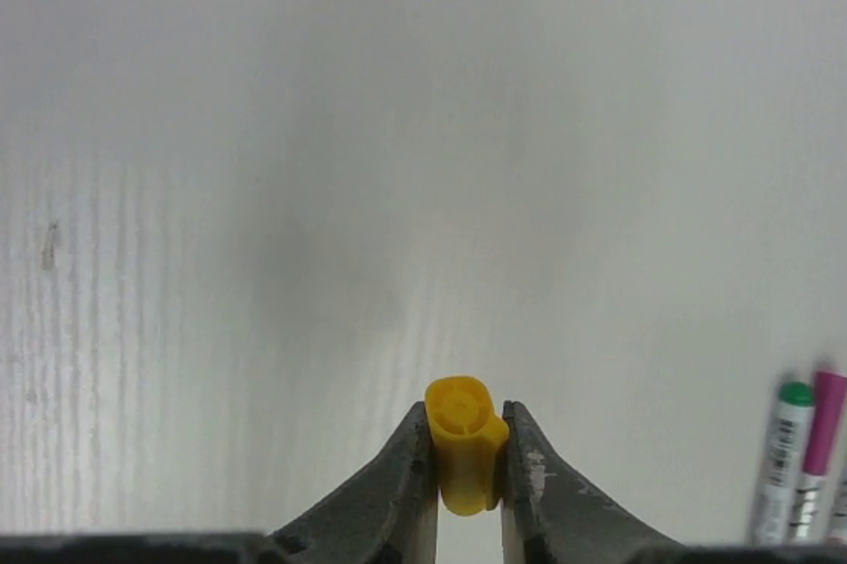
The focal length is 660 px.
camera to the magenta-capped pen distance pls
(1) 11.2 cm (2) 16.7 cm (3) 7.6 cm (4) 24.8 cm
-> (4) 24.8 cm
Give me the range from the camera to the yellow cap.
(1) 53.6 cm (2) 11.1 cm (3) 24.4 cm (4) 5.0 cm
-> (2) 11.1 cm
How wide is the yellow cap from the gripper's point of view?
-> 1.2 cm
